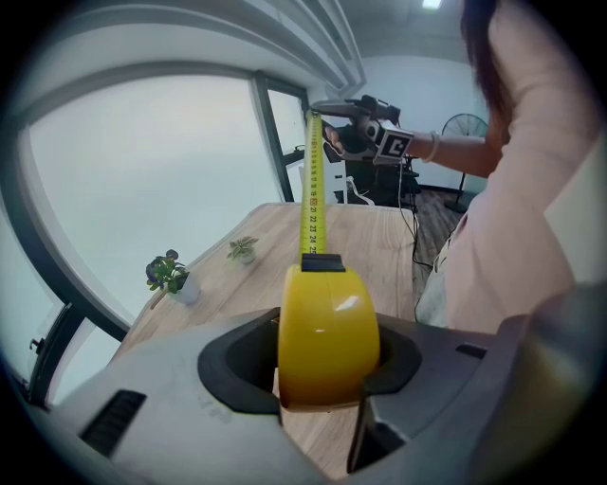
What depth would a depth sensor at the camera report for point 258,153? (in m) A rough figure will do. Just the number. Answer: 1.09
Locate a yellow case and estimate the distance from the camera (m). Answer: 326,323, 0.06 m
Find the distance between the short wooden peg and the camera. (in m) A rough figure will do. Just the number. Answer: Not visible
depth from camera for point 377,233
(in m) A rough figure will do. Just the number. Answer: 0.42
